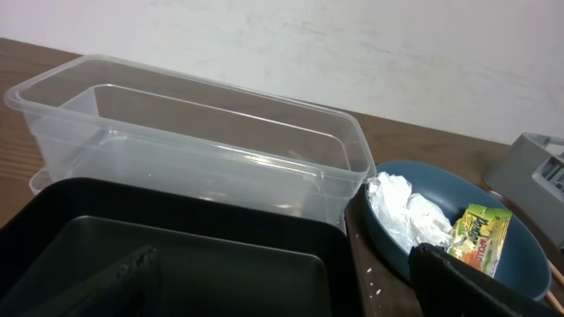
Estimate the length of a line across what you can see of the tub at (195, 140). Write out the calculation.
Actual size ~ 29.9 cm
Edges: (26, 119), (372, 159)
Size in pixels = sqrt((372 - 26)**2 + (159 - 119)**2) = 348 px
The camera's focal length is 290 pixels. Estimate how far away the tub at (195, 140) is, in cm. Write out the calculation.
Distance = focal length * actual size / size in pixels = 290 * 29.9 / 348 = 24.9 cm
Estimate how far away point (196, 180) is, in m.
0.267
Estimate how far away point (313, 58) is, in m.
0.563
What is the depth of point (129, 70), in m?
0.334
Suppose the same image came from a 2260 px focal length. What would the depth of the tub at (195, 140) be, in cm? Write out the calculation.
Distance = focal length * actual size / size in pixels = 2260 * 29.9 / 348 = 194.2 cm
